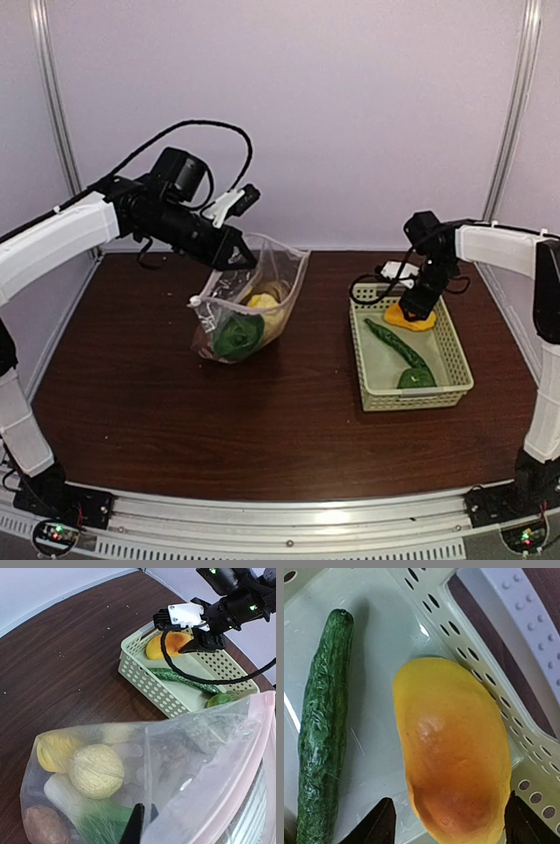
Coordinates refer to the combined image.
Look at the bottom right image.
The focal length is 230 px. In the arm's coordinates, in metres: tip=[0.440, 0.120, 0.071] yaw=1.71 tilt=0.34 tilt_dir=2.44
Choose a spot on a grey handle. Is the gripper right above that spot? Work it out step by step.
Grey handle: pixel (529, 644)
Going straight down, the gripper lands at: (447, 804)
Offset right in the image ≈ 0.017 m
Offset up in the image ≈ 0.071 m
Image right, in the arm's axes = (cos(yaw), sin(yaw)) = (cos(1.71), sin(1.71)) = (-0.139, 0.990)
Image up, in the arm's axes = (-sin(yaw), cos(yaw)) = (-0.990, -0.139)
Move = offset right × image right + offset up × image up = 0.017 × (-0.139, 0.990) + 0.071 × (-0.990, -0.139) = (-0.073, 0.007) m
New position = tip + move = (0.440, 0.120) + (-0.073, 0.007) = (0.367, 0.127) m
Length of the move = √((-0.073)² + 0.007²) = 0.073 m
Lined up (within 0.02 m)? 0.073 ≥ 0.02, so no
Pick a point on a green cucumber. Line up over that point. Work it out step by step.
Green cucumber: pixel (323, 737)
Going straight down, the gripper lands at: (447, 804)
Offset right in the image ≈ -0.057 m
Offset up in the image ≈ 0.029 m
Image right, in the arm's axes = (cos(yaw), sin(yaw)) = (cos(1.71), sin(1.71)) = (-0.139, 0.990)
Image up, in the arm's axes = (-sin(yaw), cos(yaw)) = (-0.990, -0.139)
Move = offset right × image right + offset up × image up = -0.057 × (-0.139, 0.990) + 0.029 × (-0.990, -0.139) = (-0.021, -0.060) m
New position = tip + move = (0.440, 0.120) + (-0.021, -0.060) = (0.419, 0.060) m
Length of the move = √((-0.021)² + (-0.060)²) = 0.064 m
Already lined up (within 0.02 m)? 0.064 ≥ 0.02, so no
